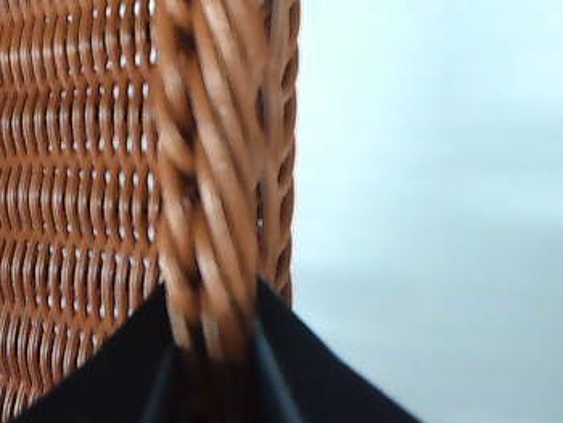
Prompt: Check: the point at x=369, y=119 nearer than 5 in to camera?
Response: No.

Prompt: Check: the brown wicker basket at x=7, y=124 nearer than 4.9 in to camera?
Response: No.

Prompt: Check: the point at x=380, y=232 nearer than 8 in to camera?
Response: No.

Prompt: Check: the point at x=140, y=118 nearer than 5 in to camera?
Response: No.

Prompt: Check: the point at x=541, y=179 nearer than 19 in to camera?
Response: Yes.

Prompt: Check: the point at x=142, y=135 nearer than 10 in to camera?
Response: Yes.

